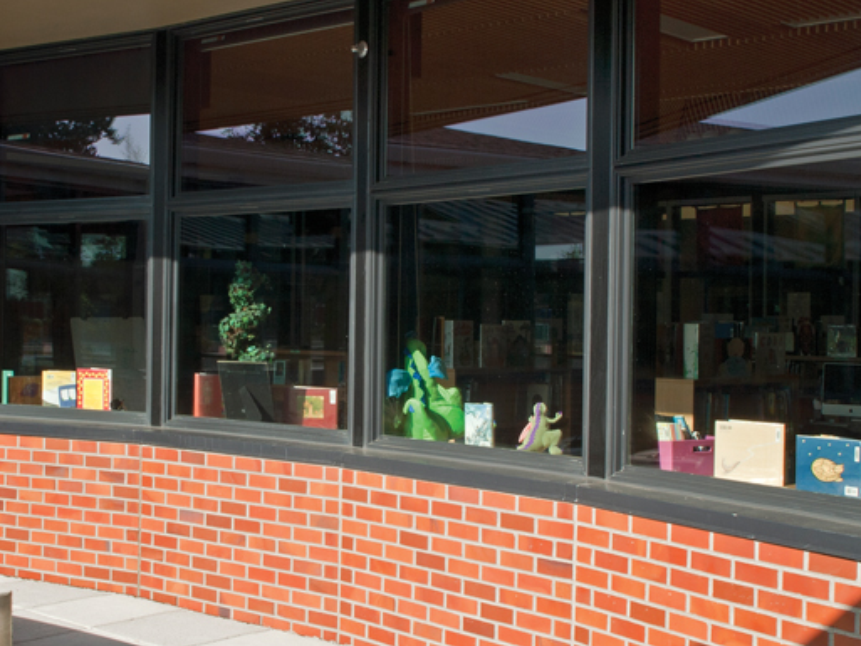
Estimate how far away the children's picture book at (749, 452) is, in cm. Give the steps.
Edge pixels: (713, 452), (786, 452)
Physical size ≈ 24.2 cm
Apparent size = 786 − 713 = 73 px
Focal length ≈ 1240 px
Distance = focal length × physical size ÷ apparent size = 1240 × 24.2 ÷ 73 = 411.1 cm
